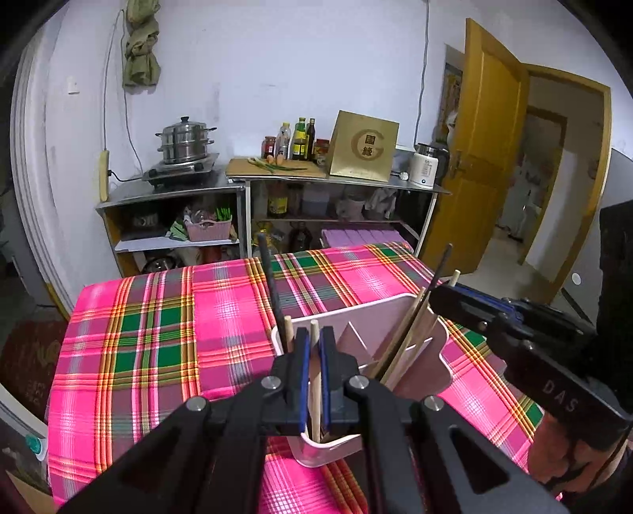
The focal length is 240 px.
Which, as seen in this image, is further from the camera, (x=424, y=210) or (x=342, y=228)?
(x=342, y=228)

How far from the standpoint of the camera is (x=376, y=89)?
1.163 metres

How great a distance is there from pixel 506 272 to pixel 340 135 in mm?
2309

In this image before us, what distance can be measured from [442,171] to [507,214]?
272.4 cm

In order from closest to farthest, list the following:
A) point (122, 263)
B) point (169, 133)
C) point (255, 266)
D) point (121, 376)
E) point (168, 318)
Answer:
point (121, 376)
point (168, 318)
point (255, 266)
point (169, 133)
point (122, 263)

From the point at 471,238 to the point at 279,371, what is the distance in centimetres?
199.7

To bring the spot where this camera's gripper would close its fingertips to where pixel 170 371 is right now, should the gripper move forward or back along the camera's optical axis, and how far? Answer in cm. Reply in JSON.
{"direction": "forward", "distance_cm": 13.1}

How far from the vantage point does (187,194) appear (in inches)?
33.98

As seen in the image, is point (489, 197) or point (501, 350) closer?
point (501, 350)

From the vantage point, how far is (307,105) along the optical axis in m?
1.171

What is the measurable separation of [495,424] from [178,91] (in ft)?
5.703

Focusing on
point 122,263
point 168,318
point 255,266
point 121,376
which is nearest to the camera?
point 121,376

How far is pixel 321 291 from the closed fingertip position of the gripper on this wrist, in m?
0.301

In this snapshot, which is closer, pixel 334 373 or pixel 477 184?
pixel 334 373

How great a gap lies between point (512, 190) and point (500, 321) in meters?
3.879

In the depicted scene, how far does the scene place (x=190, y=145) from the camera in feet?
2.957

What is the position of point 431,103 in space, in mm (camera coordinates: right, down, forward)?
(833, -1179, 1256)

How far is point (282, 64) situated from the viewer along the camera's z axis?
98.4cm

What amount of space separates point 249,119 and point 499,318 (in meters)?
1.446

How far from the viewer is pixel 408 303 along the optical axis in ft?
0.758

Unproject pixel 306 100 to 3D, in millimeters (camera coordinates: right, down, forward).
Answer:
(-42, -986, 1149)

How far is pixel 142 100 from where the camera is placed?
0.865 metres

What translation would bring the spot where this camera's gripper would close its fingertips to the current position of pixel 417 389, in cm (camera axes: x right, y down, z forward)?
(11.3, 9.3, 9.4)

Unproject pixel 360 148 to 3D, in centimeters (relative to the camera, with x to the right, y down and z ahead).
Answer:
(21.2, -54.8, 97.6)

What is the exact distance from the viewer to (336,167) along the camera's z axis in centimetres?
103.9

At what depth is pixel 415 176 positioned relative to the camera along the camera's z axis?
1.143m

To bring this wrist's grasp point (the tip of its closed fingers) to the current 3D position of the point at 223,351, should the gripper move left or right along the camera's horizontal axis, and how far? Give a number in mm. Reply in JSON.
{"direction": "left", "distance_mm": 122}
